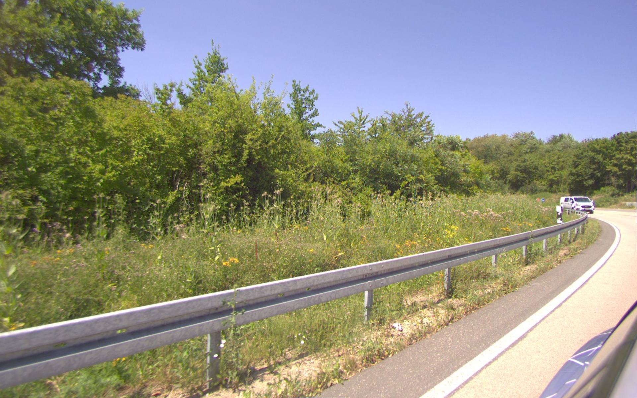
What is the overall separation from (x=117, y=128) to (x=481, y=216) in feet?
38.7

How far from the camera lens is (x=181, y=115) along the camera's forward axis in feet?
36.2

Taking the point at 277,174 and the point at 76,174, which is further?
the point at 277,174

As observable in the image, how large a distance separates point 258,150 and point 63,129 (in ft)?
20.0

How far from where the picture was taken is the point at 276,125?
14111 mm

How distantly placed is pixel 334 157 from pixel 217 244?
483 inches

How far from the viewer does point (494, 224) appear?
1098 centimetres

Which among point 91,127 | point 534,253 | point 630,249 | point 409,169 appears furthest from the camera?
point 409,169

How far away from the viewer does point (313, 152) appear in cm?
1871

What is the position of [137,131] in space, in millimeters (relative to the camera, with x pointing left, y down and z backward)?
(5591, -1937, -10441)

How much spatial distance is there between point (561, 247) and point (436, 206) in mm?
4299

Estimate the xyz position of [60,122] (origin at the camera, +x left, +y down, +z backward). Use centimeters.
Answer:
(689, -190, -892)

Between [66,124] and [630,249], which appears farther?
[630,249]

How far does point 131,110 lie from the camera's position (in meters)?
10.7

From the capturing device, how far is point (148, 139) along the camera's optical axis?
36.9 feet

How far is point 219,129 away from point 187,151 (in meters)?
1.54

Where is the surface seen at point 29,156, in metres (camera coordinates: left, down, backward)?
(7.82, -1.01, -9.03)

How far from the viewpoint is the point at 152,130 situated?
10.1 meters

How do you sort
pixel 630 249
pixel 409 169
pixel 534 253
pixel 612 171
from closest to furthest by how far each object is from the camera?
pixel 534 253 < pixel 630 249 < pixel 409 169 < pixel 612 171

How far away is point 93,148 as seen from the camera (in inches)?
394

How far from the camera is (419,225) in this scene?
1075 centimetres

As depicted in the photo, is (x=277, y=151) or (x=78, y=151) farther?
(x=277, y=151)

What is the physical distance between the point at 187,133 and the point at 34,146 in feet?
14.4
